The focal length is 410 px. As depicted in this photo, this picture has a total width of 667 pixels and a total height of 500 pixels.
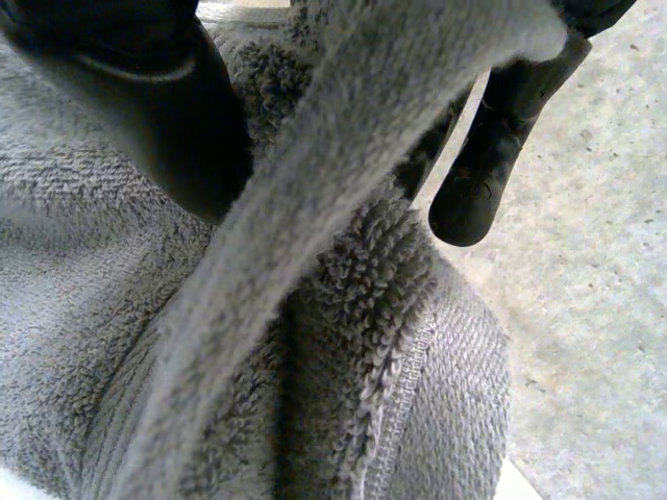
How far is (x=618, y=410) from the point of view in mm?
553

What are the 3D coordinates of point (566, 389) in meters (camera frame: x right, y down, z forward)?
(0.339, 0.204, 0.583)

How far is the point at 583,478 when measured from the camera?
1.889 ft

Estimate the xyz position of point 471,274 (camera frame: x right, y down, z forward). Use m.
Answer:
(0.222, 0.044, 0.642)

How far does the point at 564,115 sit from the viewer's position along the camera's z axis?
0.576 m

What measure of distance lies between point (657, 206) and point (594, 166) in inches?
3.57

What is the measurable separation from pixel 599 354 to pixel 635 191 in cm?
22.7

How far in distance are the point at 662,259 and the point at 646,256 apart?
0.017 m

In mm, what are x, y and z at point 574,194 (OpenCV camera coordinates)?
(344, -74, 572)

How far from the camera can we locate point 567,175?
0.576 metres

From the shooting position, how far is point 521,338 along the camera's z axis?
0.610 metres

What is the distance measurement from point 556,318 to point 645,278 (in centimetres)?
12.1

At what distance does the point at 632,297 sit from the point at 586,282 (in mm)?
55

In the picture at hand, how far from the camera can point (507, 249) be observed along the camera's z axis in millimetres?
616

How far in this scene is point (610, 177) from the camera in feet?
1.809

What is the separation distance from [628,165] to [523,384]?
0.341 metres

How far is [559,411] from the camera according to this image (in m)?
0.588

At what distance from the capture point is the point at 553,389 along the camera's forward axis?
59.0cm
